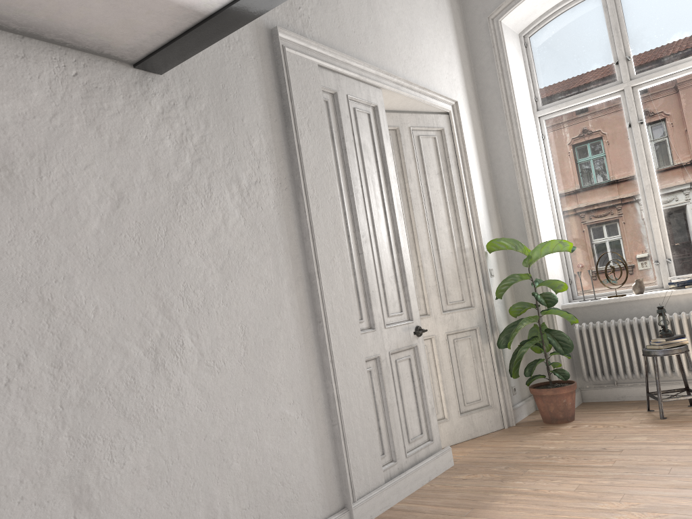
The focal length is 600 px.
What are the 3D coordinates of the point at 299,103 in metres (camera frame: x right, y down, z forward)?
(-0.29, -0.98, 3.64)

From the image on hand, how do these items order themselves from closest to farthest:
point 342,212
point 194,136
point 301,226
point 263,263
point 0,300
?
point 0,300 → point 194,136 → point 263,263 → point 301,226 → point 342,212

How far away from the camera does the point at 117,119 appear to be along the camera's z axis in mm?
2603

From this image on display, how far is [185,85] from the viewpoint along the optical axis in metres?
2.95

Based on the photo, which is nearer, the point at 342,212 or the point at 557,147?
the point at 342,212

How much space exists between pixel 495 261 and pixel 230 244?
10.7ft

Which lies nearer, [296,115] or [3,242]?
[3,242]

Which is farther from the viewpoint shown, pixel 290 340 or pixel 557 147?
pixel 557 147

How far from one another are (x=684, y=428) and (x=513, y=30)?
401 cm

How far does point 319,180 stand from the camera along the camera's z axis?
3675 millimetres

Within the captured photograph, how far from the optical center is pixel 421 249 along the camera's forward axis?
197 inches

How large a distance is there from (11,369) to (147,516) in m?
0.80

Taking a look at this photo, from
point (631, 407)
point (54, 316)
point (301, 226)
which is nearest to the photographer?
point (54, 316)

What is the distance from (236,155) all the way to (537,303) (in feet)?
10.4

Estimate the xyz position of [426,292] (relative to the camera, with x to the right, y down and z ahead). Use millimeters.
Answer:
(663, 228, 4959)

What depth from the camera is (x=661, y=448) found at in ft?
12.9

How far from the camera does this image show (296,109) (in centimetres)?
361

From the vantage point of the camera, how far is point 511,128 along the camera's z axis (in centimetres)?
575

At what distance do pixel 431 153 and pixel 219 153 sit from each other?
2615 millimetres

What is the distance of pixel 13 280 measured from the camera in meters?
2.14

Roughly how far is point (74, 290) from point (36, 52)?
3.13 ft

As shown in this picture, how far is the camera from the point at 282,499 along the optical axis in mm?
2982

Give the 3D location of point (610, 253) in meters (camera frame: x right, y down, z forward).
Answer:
(2.54, -0.11, 5.75)
